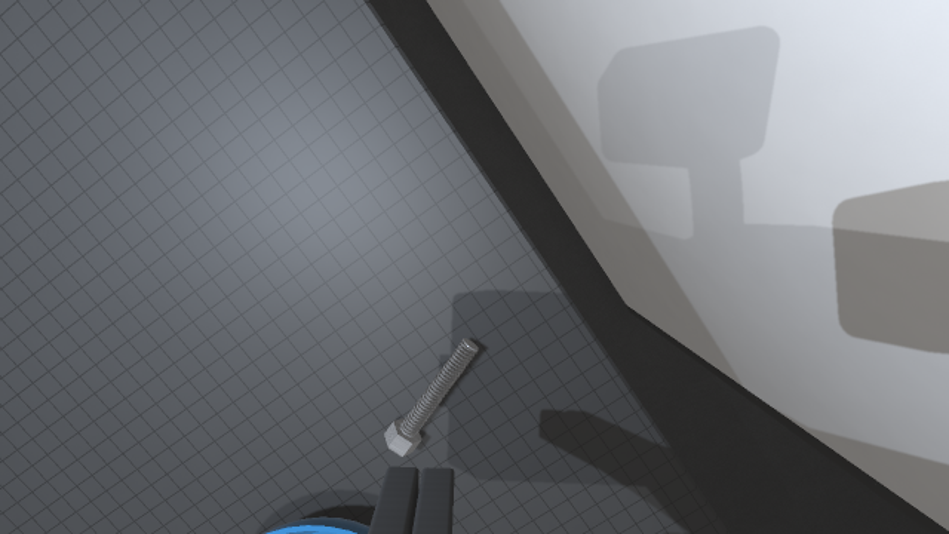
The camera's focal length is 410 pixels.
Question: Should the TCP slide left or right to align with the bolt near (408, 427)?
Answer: Left

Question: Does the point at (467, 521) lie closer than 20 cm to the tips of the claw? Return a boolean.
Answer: True

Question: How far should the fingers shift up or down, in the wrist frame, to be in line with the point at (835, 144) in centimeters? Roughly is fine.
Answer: 11 cm up

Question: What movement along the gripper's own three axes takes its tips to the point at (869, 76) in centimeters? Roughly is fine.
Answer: 19 cm right / 14 cm up / 8 cm forward

